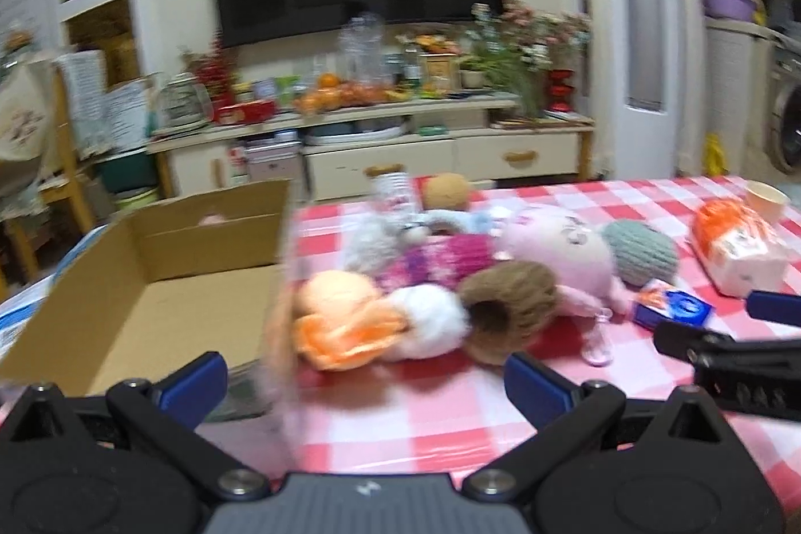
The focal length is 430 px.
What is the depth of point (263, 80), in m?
1.439
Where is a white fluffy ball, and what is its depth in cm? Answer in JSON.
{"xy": [430, 319], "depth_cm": 27.2}
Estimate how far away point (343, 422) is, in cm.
26.8
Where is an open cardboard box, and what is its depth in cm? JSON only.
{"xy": [158, 307], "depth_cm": 41.0}
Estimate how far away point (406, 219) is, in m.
0.394
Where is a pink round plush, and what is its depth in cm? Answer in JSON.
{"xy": [559, 250], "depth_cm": 29.7}
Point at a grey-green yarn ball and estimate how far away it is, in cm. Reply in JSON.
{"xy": [639, 253], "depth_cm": 34.2}
